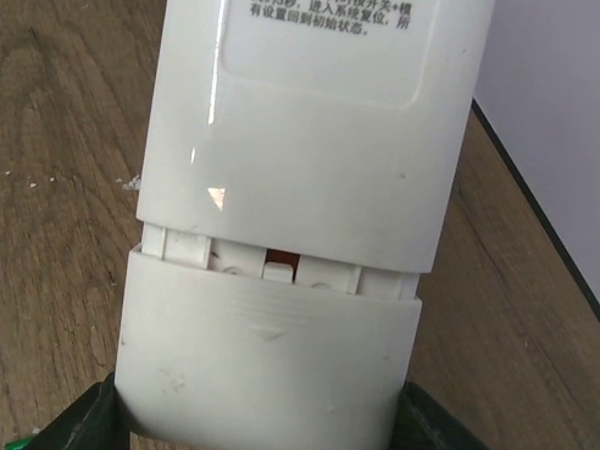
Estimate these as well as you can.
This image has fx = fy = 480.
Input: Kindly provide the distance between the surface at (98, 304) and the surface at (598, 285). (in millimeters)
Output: around 464 mm
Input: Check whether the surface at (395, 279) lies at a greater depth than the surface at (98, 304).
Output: no
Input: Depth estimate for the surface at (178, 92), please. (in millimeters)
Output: around 78 mm
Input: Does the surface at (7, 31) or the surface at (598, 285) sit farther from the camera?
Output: the surface at (598, 285)
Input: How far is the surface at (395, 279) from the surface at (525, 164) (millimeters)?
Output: around 509 mm
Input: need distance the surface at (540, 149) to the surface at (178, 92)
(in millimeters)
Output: around 520 mm
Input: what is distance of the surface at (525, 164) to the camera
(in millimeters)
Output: around 534 mm
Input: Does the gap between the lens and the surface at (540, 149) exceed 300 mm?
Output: yes
